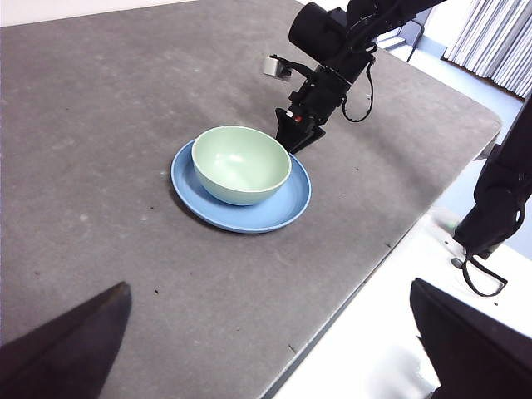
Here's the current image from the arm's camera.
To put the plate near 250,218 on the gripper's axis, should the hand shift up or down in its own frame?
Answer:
Move down.
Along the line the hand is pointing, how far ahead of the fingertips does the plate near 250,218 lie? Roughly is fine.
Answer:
Roughly 14 in ahead of the tips.
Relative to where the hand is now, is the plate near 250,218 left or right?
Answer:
Left, as far as I can tell.
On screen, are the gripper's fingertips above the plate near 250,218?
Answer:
No.
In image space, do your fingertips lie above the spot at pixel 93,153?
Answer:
No.
